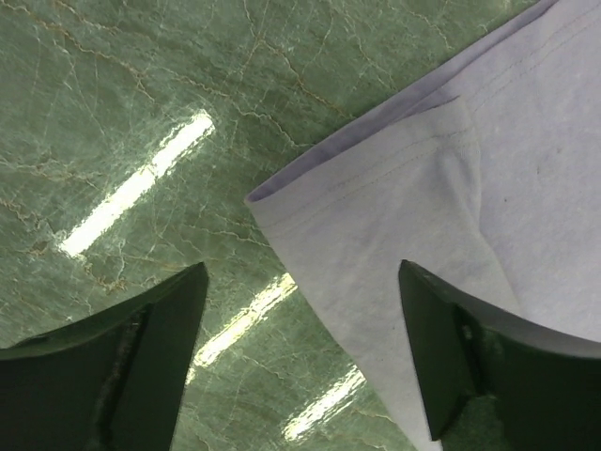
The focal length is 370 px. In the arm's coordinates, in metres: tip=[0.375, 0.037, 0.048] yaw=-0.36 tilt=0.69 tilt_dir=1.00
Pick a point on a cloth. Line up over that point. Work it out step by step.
Cloth: pixel (466, 178)
Where the gripper would land: (291, 252)
Error right in the image ≈ 0.091 m
Error up in the image ≈ 0.034 m
Image right, in the arm's axes = (cos(yaw), sin(yaw)) = (cos(-0.36), sin(-0.36)) = (0.936, -0.352)
Image up, in the arm's axes = (-sin(yaw), cos(yaw)) = (0.352, 0.936)
Move = error right * image right + error up * image up = 0.091 * (0.936, -0.352) + 0.034 * (0.352, 0.936) = (0.097, 0.000) m
Target = tip + move = (0.375, 0.037) + (0.097, 0.000) = (0.472, 0.037) m
Length of the move = sqrt(0.097^2 + 0.000^2) = 0.097 m
Lined up before moving (within 0.02 m)? 0.097 >= 0.02, so no
